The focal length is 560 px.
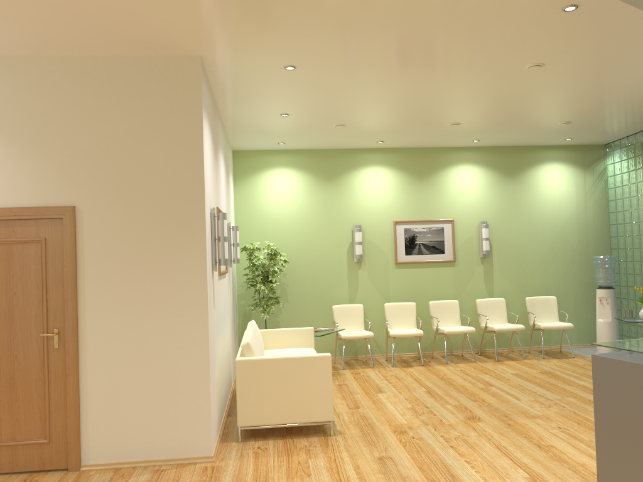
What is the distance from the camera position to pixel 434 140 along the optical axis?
851 cm

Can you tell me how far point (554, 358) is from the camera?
8.31 m

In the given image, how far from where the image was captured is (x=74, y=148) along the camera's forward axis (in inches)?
178

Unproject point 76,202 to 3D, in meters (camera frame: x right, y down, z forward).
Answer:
(-1.98, -0.31, 4.51)

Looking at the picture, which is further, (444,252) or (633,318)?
(444,252)

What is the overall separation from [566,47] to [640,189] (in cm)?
464

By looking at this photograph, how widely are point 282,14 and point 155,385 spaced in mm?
3027

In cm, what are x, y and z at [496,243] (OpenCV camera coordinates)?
(285, 4, 908)

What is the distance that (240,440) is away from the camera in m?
5.00

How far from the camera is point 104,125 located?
4.55 m

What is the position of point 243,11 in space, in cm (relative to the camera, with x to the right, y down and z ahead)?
(-54, -158, 384)

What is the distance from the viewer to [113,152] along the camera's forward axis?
4.55m

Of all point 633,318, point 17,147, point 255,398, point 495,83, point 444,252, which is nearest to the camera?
point 17,147

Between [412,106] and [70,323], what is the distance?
429cm

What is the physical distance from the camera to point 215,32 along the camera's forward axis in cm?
419

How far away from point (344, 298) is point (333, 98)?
3.71 metres

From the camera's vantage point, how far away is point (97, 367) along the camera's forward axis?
448 centimetres

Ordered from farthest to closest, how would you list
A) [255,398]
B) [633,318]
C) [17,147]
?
[633,318] → [255,398] → [17,147]

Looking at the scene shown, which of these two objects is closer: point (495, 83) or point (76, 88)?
point (76, 88)

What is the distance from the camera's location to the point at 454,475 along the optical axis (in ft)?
13.4

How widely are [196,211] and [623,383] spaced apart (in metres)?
3.27

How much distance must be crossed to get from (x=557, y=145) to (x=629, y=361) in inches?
286
